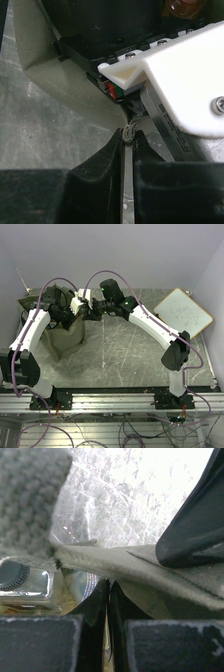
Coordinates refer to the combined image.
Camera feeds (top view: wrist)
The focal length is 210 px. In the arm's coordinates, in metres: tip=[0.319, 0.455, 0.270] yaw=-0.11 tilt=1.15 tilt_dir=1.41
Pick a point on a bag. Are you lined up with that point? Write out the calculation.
Bag: at (46, 62)
Where the gripper would land if lowered straight down: (134, 131)
Offset right in the picture ≈ -0.073 m
Offset up in the picture ≈ 0.057 m
Picture right, in the arm's axes = (cos(yaw), sin(yaw)) = (cos(-0.11), sin(-0.11)) = (0.994, -0.110)
Picture up, in the arm's axes = (-sin(yaw), cos(yaw)) = (0.110, 0.994)
Move = offset right × picture right + offset up × picture up = -0.073 × (0.994, -0.110) + 0.057 × (0.110, 0.994) = (-0.066, 0.065) m
Goal = tip + move = (0.319, 0.455) + (-0.066, 0.065) = (0.253, 0.520) m
Length of the move = √((-0.066)² + 0.065²) = 0.093 m
Lined up (within 0.02 m)? 0.093 ≥ 0.02, so no
